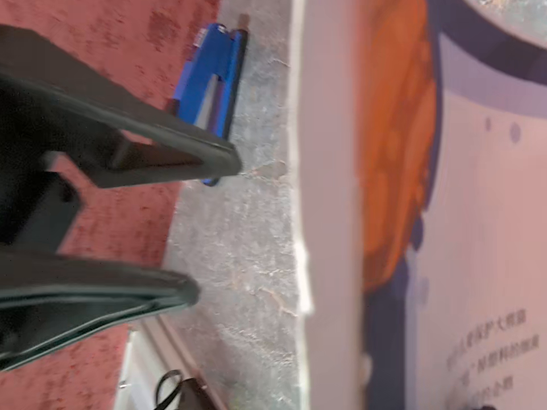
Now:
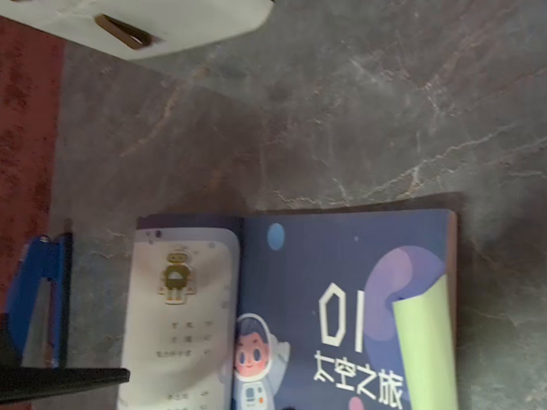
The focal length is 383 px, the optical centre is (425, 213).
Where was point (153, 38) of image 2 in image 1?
out of view
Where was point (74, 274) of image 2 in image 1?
[244, 80]
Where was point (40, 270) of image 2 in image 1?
[213, 64]
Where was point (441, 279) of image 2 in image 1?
out of view
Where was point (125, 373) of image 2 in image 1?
moved
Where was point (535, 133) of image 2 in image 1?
out of view
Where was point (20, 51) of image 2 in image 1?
out of view
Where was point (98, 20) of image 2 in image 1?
out of view
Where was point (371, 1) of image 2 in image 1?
out of view
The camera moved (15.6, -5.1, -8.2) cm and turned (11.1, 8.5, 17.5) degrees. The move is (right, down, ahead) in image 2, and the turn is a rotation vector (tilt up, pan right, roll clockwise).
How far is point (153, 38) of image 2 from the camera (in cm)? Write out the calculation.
Same point in image 1: out of view, so can't triangulate
Depth by eye ≈ 34.3 cm
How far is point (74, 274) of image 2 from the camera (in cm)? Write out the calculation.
Same point in image 1: (244, 80)
Lens distortion: small, but non-square pixels can throw off triangulation
Depth by eye ≈ 45.7 cm
